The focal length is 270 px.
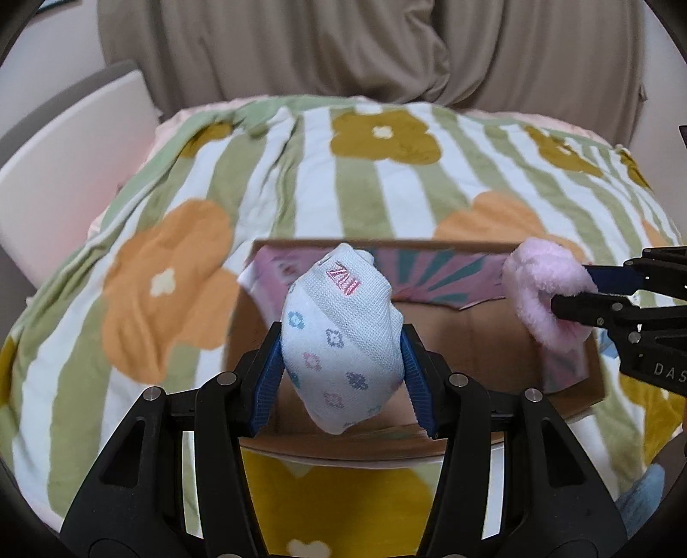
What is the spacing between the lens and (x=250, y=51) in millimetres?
499

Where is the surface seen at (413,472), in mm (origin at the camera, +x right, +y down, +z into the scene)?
(71, 201, 213)

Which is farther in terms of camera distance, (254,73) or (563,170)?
(254,73)

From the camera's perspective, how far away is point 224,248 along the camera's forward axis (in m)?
0.379

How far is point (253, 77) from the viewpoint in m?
0.567

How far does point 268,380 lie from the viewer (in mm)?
87

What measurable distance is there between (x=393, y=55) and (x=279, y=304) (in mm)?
713

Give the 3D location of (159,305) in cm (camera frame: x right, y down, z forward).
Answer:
(-26.1, 4.1, 31.2)

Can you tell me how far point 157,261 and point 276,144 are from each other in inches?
13.10

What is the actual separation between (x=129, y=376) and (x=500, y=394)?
0.395m

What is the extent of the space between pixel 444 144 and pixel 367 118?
0.199m

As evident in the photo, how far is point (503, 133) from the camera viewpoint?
0.549 metres

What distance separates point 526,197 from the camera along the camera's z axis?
40.5cm

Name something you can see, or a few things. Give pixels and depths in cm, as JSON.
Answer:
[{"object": "open cardboard box", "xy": [472, 343], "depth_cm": 28.4}, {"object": "flower-patterned blanket", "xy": [171, 214], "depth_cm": 37.1}]

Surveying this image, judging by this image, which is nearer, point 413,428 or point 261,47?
point 413,428

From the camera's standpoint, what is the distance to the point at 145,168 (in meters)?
0.390

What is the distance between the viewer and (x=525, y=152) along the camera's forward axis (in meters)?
0.505

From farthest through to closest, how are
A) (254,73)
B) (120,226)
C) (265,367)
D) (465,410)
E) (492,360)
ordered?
(254,73) > (120,226) > (492,360) > (265,367) > (465,410)
